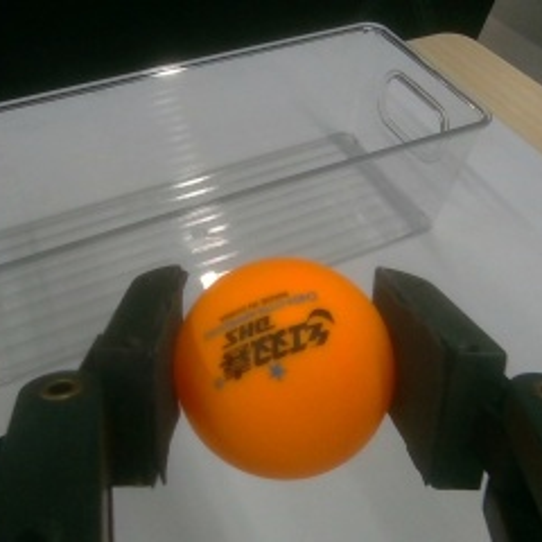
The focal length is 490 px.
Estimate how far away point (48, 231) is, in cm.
27.0
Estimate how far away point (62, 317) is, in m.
0.21
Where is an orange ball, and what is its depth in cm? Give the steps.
Location: (283, 364)
Edges: (207, 291), (362, 446)
Span in pixels = √((362 - 207)² + (446 - 291)²) = 219 px
True span ≈ 3.2 cm
Depth = focal length × true span / span in pixels = 490 × 3.2 / 219 = 7.2 cm
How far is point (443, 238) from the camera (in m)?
0.27
